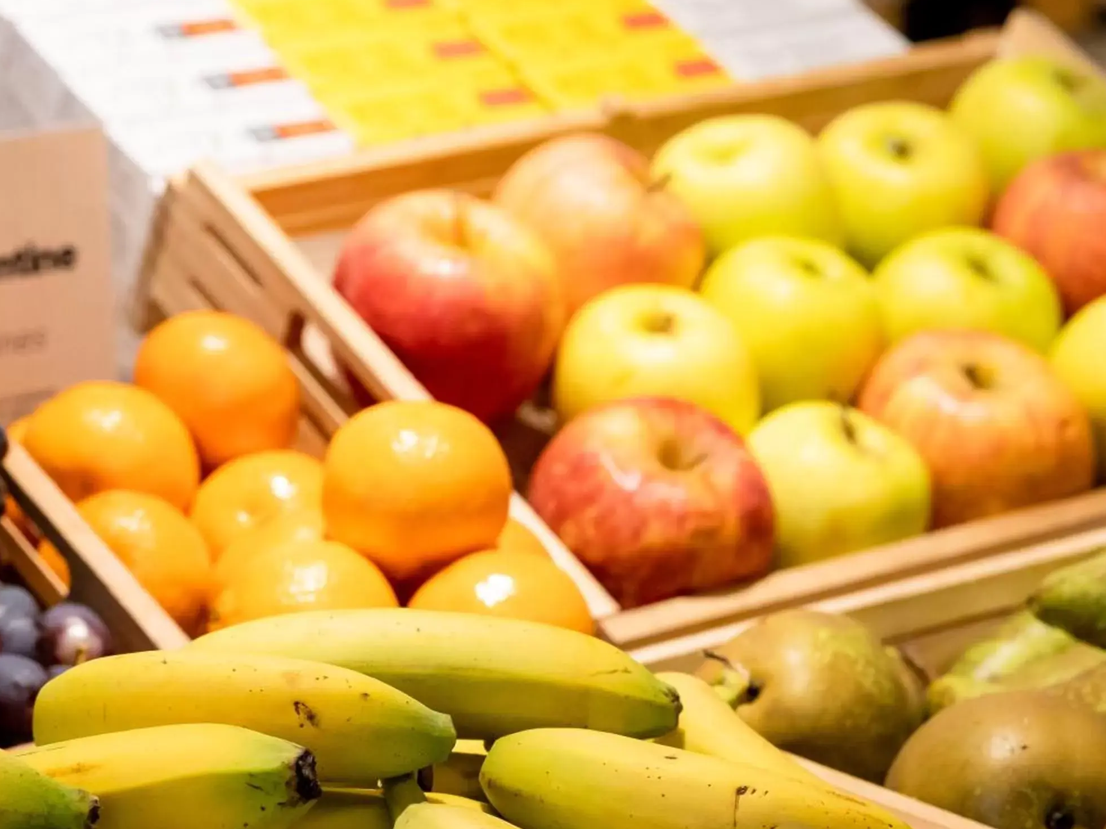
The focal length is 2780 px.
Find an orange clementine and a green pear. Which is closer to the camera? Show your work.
Orange clementine: at (110, 442), depth ≈ 101.6 cm
Green pear: at (821, 688), depth ≈ 92.0 cm
Compare the depths: 92.0 < 101.6
Answer: green pear
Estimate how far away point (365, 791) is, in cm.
75.9
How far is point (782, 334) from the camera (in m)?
1.111
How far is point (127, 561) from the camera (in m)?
0.966
